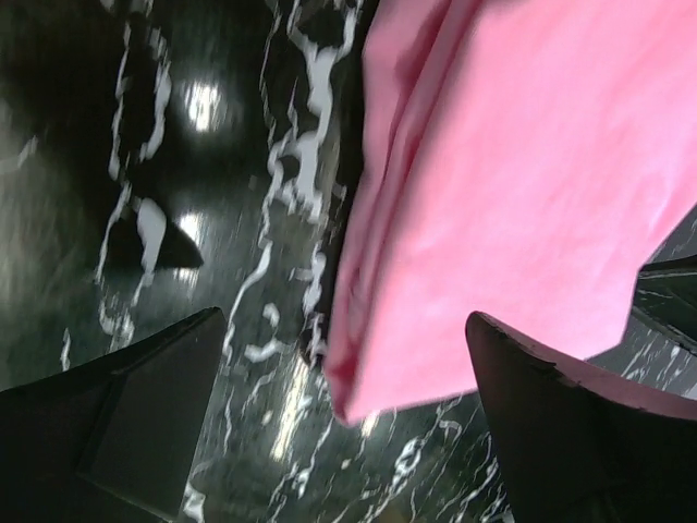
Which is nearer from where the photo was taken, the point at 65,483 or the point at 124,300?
the point at 65,483

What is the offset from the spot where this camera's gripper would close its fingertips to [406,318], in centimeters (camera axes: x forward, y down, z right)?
(3.0, 0.3, 2.6)

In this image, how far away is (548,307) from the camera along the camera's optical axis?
0.231 m

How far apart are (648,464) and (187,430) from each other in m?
0.106

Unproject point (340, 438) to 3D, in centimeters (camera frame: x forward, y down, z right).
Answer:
(26.6, 10.9, -0.6)

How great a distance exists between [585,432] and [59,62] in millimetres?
151

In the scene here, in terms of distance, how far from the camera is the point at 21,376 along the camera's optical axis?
0.151 m

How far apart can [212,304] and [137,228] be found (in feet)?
0.144

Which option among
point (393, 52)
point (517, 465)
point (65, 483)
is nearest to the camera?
point (65, 483)

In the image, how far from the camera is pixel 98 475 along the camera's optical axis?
7.5 cm

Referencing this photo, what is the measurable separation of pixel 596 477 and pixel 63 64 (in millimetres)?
155

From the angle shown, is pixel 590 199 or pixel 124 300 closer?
pixel 124 300

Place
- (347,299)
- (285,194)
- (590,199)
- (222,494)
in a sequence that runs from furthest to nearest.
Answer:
(222,494) > (590,199) > (347,299) > (285,194)

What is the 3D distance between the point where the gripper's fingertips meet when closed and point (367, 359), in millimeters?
38

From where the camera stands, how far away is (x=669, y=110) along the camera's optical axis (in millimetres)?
205

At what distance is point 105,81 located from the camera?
0.118 metres

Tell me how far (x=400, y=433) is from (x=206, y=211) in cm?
21.8

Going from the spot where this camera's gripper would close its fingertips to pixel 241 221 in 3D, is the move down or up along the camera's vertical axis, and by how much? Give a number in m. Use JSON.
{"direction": "up", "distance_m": 0.036}

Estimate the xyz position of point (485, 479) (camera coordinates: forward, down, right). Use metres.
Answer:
(0.427, 0.217, 0.137)

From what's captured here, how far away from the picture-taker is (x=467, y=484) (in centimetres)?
41.0

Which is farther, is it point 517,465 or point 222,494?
point 222,494

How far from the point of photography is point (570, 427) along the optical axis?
8.2 cm

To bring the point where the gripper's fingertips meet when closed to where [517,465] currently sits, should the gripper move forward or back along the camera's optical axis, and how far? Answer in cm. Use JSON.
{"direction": "back", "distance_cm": 4.3}

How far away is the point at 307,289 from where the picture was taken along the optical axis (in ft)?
0.628

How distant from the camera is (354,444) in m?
0.277

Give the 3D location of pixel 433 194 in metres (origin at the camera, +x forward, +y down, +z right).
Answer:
(0.153, -0.026, 0.030)

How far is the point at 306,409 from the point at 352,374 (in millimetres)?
64
